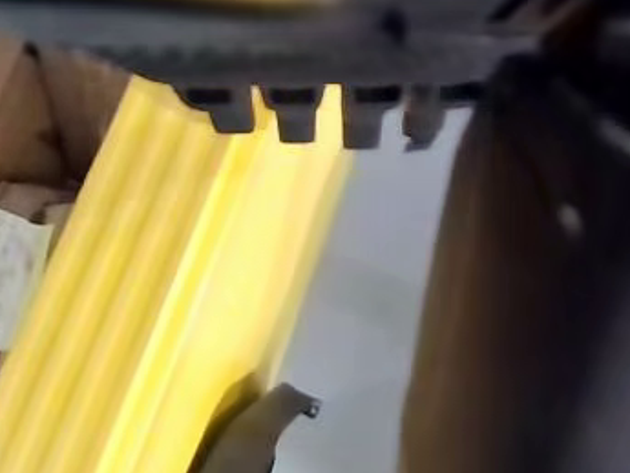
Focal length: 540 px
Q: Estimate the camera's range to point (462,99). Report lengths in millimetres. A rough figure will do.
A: 94
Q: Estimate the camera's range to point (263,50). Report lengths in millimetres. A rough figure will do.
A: 63
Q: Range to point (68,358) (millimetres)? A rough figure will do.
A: 182
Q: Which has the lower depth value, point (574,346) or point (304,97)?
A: point (574,346)
